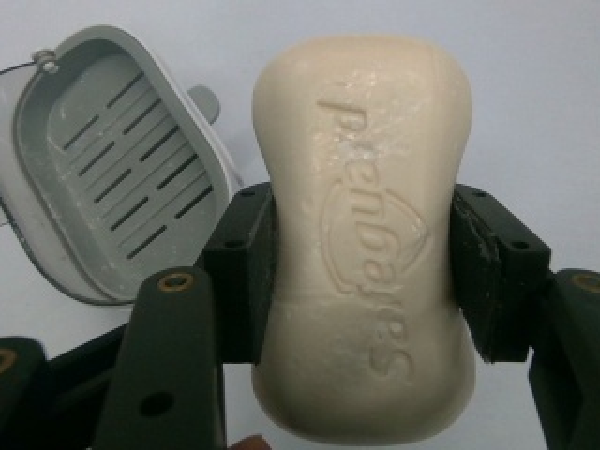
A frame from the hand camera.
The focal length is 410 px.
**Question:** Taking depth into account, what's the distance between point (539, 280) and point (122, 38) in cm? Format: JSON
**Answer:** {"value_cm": 18.8}

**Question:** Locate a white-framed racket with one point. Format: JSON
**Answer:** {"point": null}

